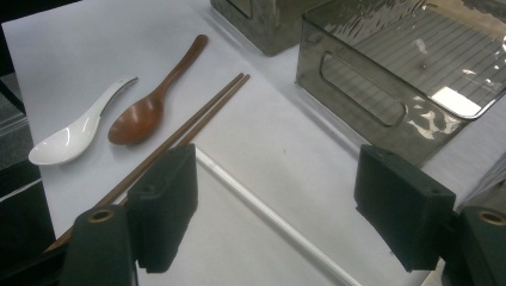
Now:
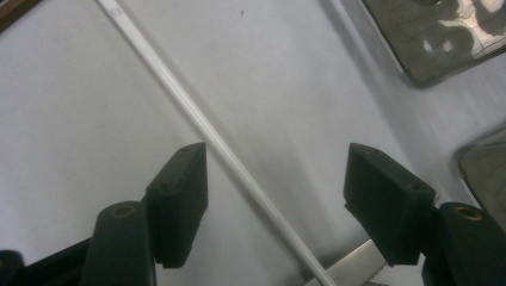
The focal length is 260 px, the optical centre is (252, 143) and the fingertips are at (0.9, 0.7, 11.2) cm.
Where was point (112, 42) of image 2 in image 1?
[212, 183]
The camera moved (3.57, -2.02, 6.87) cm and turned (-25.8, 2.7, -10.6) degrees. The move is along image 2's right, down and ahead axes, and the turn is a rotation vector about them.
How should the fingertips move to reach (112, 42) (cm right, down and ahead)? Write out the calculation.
In image 1: (212, 183)
Lens distortion: small
Without the rotation = (212, 183) rotated by (25.8, -2.7, 10.6) degrees = (202, 54)
Shift in x = 202 − 112 = 90 px
Pixels from centre = 202 − 252 = -50 px
Depth = (focal length × move right − pixels from centre × move ahead) / shift = (260 × 3.57 − (-50) × 6.87) / 90 = (928.2 − (-343.5)) / 90 = 1271.7 / 90 = 14.1 cm
Right of the camera = (x − centre x) × depth / focal length = (112 − 252) × 14.1 / 260 = -7.6 cm
Down from the camera = (y − centre y) × depth / focal length = (42 − 143) × 14.1 / 260 = -5.5 cm
From the fingertips = (right, down, depth) − fingertips = (-7.6, -5.5, 14.1) − (0.9, 0.7, 11.2) = (-8.5, -6.2, 2.9) cm
Would closing now pinch that exact spot? no
